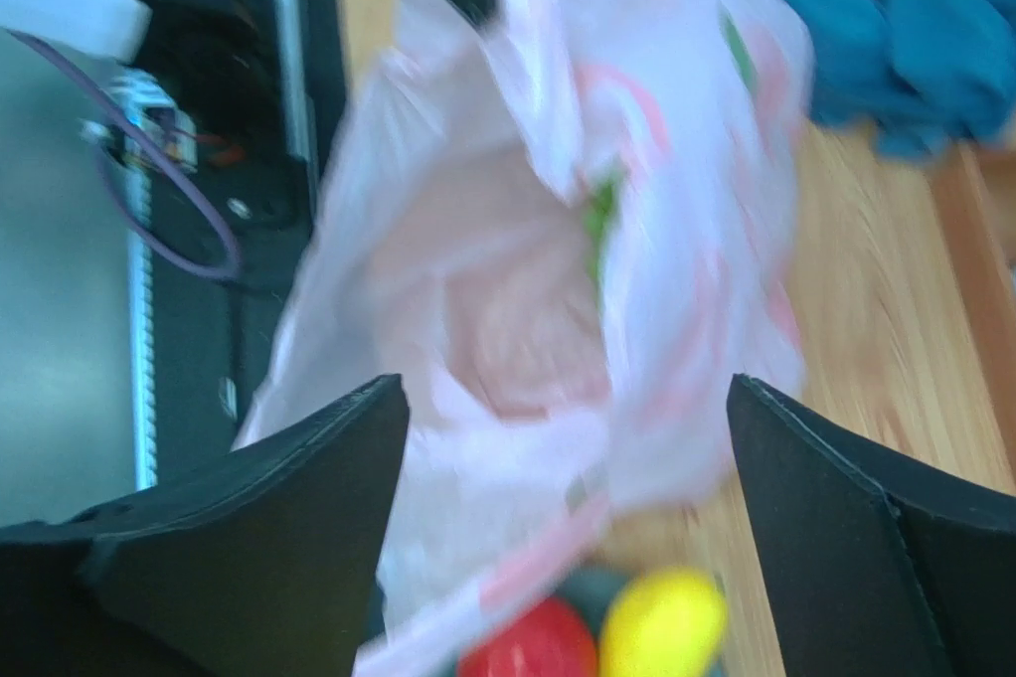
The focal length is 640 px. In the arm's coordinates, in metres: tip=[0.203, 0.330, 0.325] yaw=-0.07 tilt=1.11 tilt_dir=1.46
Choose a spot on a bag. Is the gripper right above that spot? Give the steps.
Bag: pixel (541, 259)
Going straight down, the gripper lands at: (542, 440)
Error right in the image ≈ -0.001 m
Error up in the image ≈ 0.131 m
Image right, in the arm's axes = (cos(yaw), sin(yaw)) = (cos(-0.07), sin(-0.07)) = (0.998, -0.070)
Image up, in the arm's axes = (-sin(yaw), cos(yaw)) = (0.070, 0.998)
Move = error right × image right + error up × image up = -0.001 × (0.998, -0.070) + 0.131 × (0.070, 0.998) = (0.008, 0.131) m
Goal = tip + move = (0.203, 0.330) + (0.008, 0.131) = (0.211, 0.461) m
Distance to move = √(0.008² + 0.131²) = 0.131 m
Lined up (within 0.02 m)? 0.131 ≥ 0.02, so no
